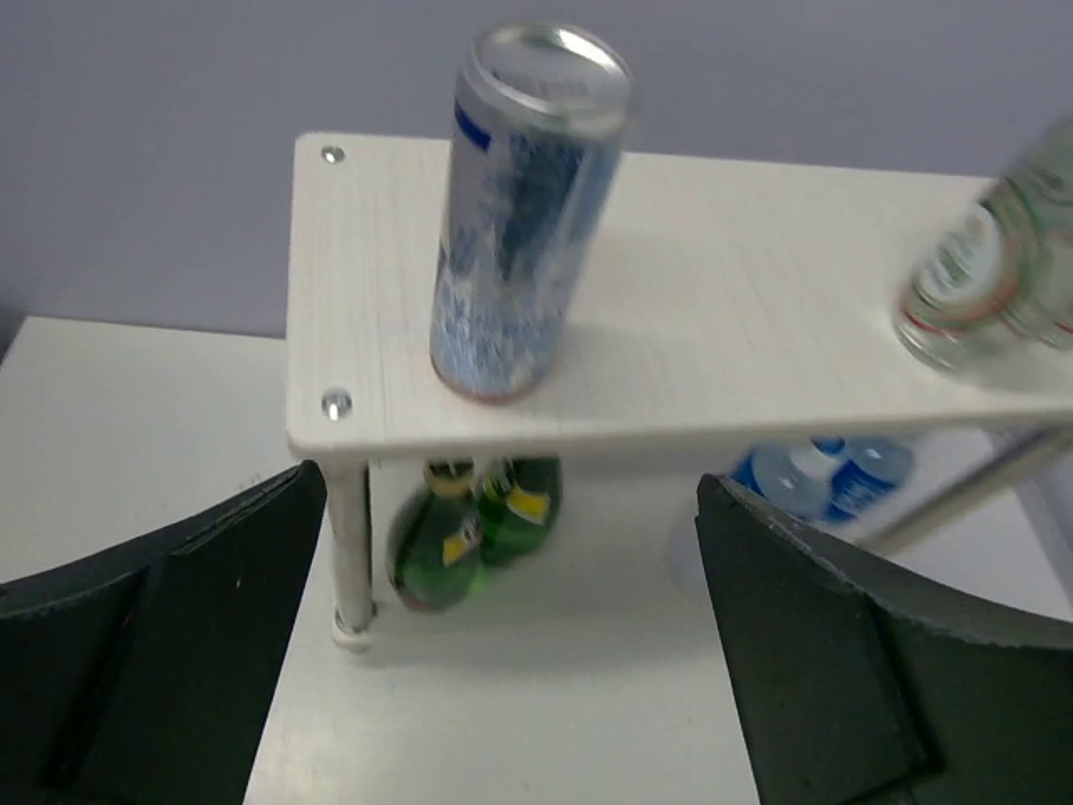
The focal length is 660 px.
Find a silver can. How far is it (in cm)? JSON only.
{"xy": [542, 91], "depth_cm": 18.0}
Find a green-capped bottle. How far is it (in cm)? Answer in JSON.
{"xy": [433, 540], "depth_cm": 41.1}
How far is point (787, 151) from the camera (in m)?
0.537
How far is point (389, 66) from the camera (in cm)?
46.6
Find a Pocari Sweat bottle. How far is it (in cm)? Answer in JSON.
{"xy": [788, 473], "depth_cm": 42.1}
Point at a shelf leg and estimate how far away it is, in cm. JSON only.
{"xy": [347, 485], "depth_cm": 30.0}
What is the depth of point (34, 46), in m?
0.445
